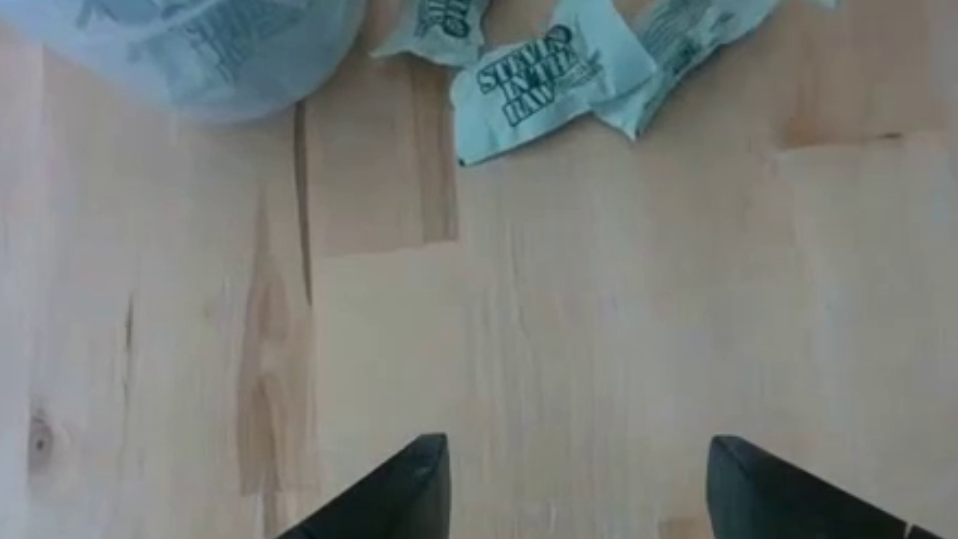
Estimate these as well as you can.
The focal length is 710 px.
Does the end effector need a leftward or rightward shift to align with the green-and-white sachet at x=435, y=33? Looks like left.
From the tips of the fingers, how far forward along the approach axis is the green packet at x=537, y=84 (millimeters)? Looks like 108 mm.
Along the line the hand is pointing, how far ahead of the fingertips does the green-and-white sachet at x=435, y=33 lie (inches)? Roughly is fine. Something like 5 in.
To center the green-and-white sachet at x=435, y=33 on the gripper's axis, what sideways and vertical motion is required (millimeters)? It's 34 mm left and 71 mm up in the gripper's frame.
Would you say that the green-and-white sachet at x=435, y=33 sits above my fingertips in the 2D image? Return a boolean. True.
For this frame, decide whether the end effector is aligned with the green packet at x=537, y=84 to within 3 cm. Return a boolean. false
